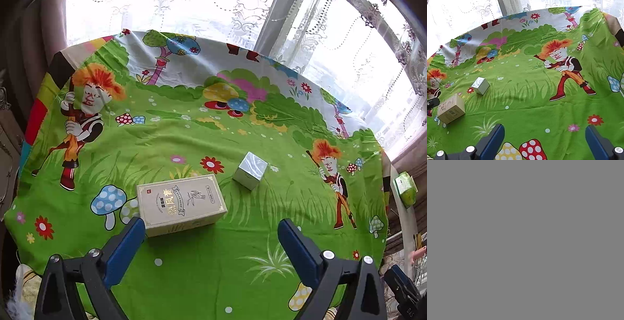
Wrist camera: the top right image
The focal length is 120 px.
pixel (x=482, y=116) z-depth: 0.305 meters
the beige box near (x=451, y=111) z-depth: 0.303 meters
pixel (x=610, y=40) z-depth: 0.253 meters
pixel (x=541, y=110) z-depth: 0.269 meters
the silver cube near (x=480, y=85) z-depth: 0.355 meters
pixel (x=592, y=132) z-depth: 0.086 meters
